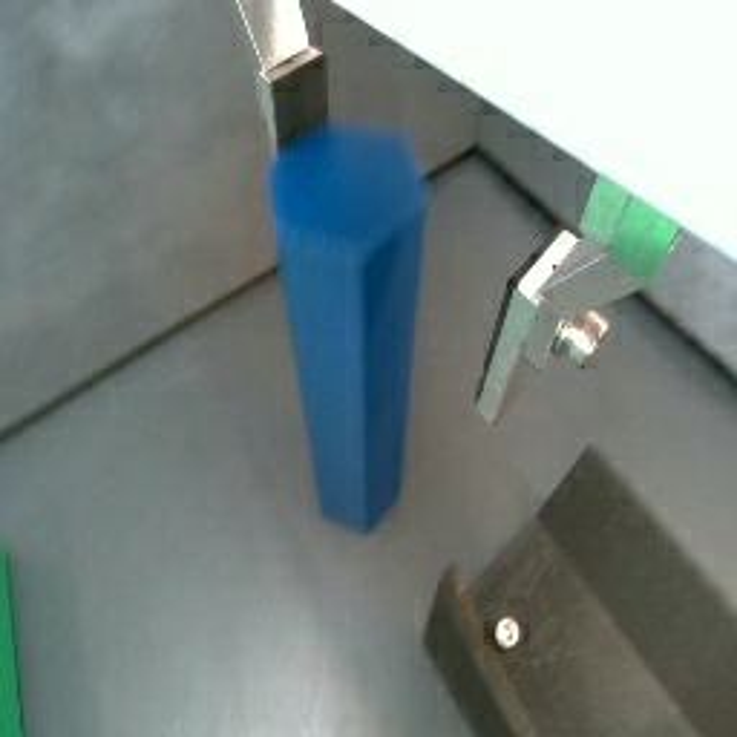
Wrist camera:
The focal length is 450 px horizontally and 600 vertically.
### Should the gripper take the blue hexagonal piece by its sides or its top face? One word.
Sides

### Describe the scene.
A tall blue hexagonal column stands on a grey surface with grey walls behind it. Metal gripper parts reach in from the top and right, and a dark angled metal bracket with a screw is at the lower right. Bits of green show at the left edge and the upper right.

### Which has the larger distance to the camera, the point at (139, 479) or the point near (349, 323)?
The point at (139, 479)

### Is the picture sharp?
No, it's somewhat blurry.

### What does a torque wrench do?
It tightens a fastener to a set amount of torque.

